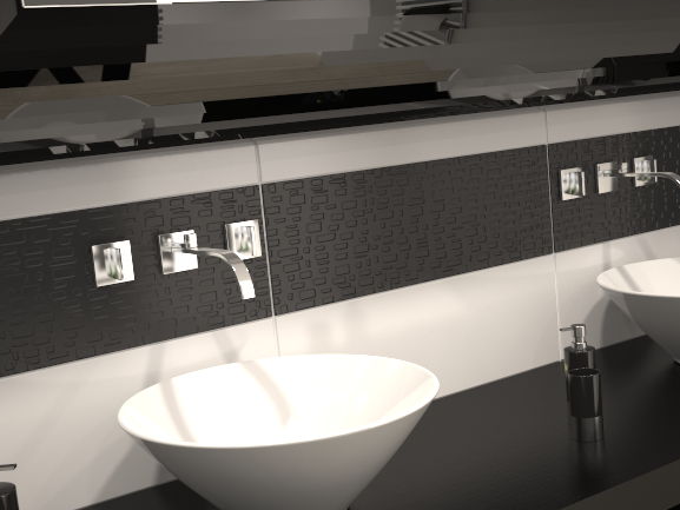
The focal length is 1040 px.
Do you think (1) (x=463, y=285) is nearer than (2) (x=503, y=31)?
No

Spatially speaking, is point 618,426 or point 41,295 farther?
point 618,426

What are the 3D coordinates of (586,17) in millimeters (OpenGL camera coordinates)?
(539, 522, -2327)

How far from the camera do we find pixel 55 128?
65.7 inches

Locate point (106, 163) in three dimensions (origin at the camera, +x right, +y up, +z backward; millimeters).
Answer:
(-436, 172, -1935)

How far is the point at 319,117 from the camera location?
2.01 metres

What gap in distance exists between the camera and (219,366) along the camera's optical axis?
2056mm

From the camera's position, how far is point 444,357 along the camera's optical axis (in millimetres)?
2476

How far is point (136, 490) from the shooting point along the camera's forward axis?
6.59 ft

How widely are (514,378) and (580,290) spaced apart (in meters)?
0.33

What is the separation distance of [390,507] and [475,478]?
0.19 m

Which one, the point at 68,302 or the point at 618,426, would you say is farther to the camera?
the point at 618,426

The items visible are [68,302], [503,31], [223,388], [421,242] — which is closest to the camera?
[68,302]

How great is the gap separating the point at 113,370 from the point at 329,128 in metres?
0.64

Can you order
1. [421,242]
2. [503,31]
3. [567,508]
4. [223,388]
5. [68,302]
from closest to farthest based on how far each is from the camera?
[567,508], [68,302], [223,388], [503,31], [421,242]

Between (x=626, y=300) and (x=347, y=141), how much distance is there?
77 centimetres

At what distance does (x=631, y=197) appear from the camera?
2.85 m

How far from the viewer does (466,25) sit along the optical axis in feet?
6.94

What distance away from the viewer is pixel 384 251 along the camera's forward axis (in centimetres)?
235

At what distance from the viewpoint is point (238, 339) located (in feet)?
6.98

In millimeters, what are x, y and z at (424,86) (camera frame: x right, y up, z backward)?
(170, 339, -2114)

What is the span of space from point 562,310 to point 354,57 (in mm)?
1058

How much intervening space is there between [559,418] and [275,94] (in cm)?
93
